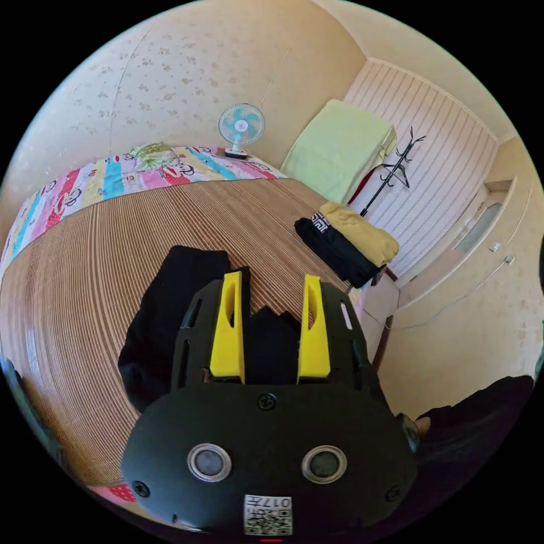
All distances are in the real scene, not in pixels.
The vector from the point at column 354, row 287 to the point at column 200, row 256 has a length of 24.6 inches.
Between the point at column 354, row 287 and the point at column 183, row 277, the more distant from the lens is the point at column 354, row 287.
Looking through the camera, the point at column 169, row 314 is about 12.9 inches away.
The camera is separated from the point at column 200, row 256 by 17.9 inches.
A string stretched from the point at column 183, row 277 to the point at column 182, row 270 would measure 1.1 inches.
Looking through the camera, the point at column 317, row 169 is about 81.7 inches away.
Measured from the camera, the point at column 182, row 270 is 16.1 inches away.
